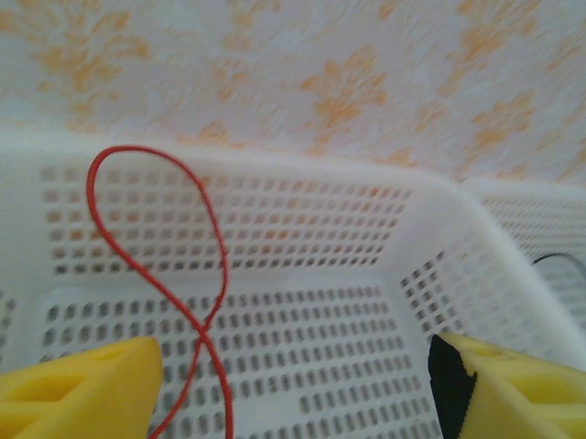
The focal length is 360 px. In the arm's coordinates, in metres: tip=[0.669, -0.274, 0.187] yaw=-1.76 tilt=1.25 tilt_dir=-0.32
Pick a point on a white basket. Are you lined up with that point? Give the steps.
White basket: pixel (359, 260)
Where the gripper would land, going straight down: below the picture
Error right in the picture ~ 0.112 m
Error up in the picture ~ 0.158 m
Picture right, in the arm's axes = (cos(yaw), sin(yaw)) = (cos(-1.76), sin(-1.76)) = (-0.188, -0.982)
Picture up, in the arm's axes = (-sin(yaw), cos(yaw)) = (0.982, -0.188)
Move = error right * picture right + error up * picture up = 0.112 * (-0.188, -0.982) + 0.158 * (0.982, -0.188) = (0.134, -0.140) m
Goal = tip + move = (0.669, -0.274) + (0.134, -0.140) = (0.803, -0.414) m
Distance to move = sqrt(0.134**2 + (-0.140)**2) = 0.194 m
Lined up (within 0.02 m)? 0.194 >= 0.02, so no
